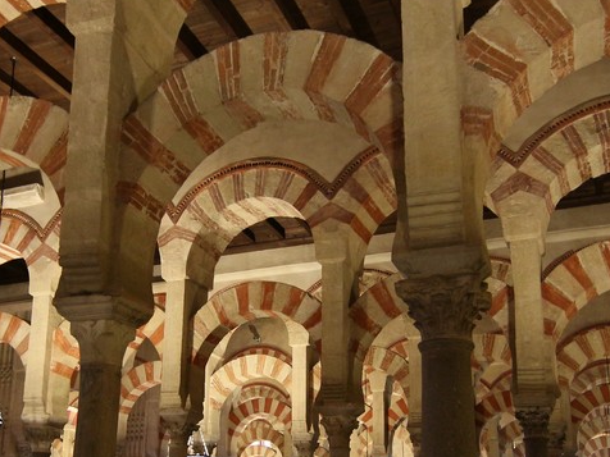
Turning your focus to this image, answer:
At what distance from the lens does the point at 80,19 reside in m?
4.38

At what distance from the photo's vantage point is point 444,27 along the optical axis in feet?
11.8

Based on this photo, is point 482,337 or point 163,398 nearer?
point 163,398

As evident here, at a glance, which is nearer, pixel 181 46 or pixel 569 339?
pixel 181 46

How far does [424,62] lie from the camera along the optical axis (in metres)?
3.55

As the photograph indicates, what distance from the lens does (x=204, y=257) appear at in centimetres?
774

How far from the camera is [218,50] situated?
16.3 ft

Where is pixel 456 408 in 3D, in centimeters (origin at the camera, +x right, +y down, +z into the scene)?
(60, 72, 318)

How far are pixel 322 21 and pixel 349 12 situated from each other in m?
0.23

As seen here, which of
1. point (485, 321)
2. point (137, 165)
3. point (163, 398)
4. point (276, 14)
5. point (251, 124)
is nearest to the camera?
point (137, 165)

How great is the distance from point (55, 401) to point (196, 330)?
204 cm

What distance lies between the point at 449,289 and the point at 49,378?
6493mm

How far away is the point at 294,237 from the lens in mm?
10705

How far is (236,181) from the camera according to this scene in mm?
7546

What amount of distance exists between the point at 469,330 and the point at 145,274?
1.83 meters

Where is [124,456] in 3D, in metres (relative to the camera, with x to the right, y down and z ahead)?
(-3.86, 4.89, 16.68)

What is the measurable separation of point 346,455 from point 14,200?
4550 mm

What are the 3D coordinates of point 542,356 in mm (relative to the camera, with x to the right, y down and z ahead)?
(2062, 1136, 7119)

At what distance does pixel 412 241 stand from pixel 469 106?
116 cm

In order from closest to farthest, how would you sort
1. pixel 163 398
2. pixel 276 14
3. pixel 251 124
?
pixel 251 124, pixel 276 14, pixel 163 398

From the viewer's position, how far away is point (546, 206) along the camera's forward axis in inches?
276

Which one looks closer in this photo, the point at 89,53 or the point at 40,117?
the point at 89,53

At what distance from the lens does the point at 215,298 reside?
10.4 m
